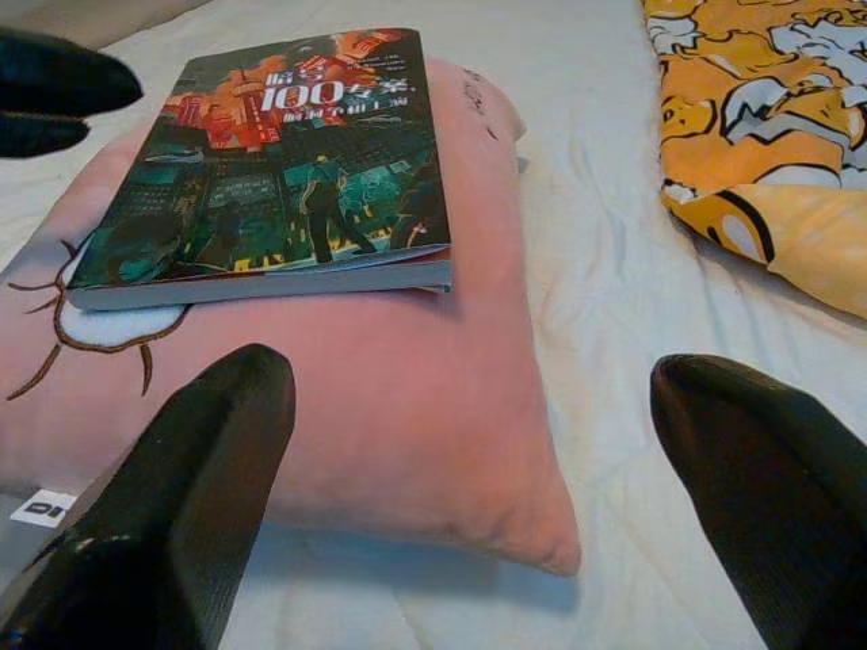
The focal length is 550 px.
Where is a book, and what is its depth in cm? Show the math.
Pixel: (285, 175)
Edge pixels: (128, 175), (437, 158)
Apparent size = √((437 - 128)² + (175 - 158)²) = 309 px
Real size ≈ 14.6 cm
Distance from the camera = focal length · real size / apparent size = 550 · 14.6 / 309 = 26.0 cm
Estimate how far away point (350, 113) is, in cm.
27.6
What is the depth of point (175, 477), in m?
0.061
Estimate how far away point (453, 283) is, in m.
0.219
